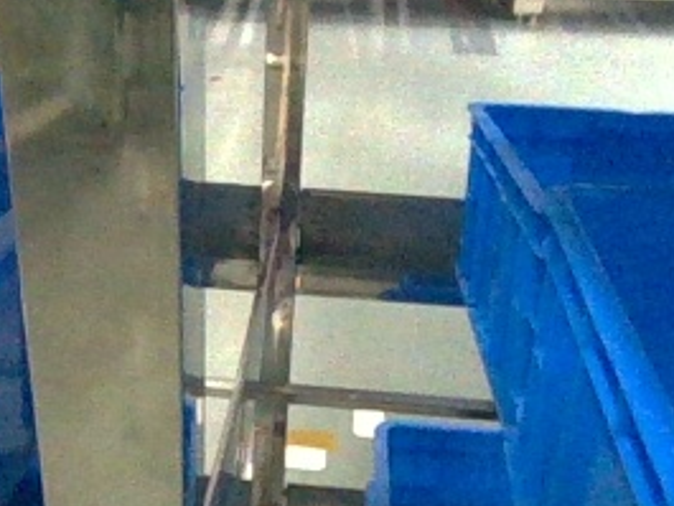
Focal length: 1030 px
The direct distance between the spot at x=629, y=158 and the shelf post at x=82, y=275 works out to eighty-seven centimetres.
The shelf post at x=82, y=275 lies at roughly twenty-two centimetres from the camera.
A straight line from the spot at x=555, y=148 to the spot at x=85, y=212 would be eighty-five centimetres long.
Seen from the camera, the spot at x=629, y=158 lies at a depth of one hundred two centimetres.
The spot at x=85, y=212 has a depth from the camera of twenty-two centimetres.
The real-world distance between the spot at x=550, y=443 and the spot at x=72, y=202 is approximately thirty-seven centimetres.
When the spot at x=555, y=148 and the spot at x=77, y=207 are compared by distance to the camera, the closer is the spot at x=77, y=207.
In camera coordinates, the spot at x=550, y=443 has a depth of fifty-three centimetres.
